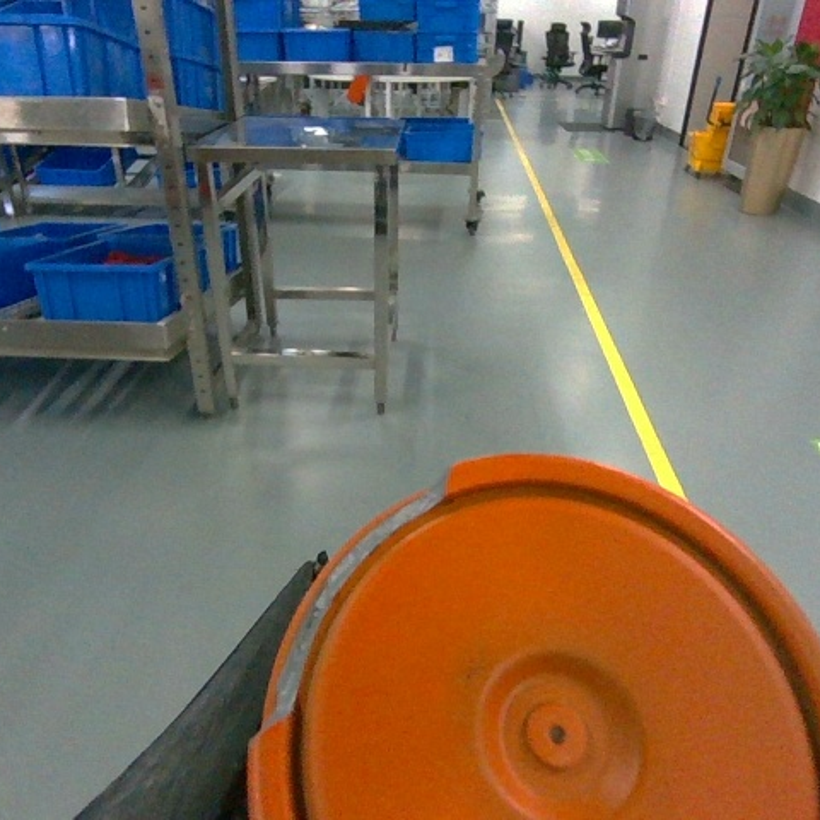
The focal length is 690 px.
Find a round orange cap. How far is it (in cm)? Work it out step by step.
Location: (573, 667)
Edge pixels: (284, 637), (817, 637)
Size in the image = 817 - 284 = 533 px
True size ≈ 5.5 cm
Distance = focal length · true size / size in the image = 690 · 5.5 / 533 = 7.1 cm
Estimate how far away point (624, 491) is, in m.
0.071
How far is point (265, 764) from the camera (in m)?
0.070
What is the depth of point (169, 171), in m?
1.710
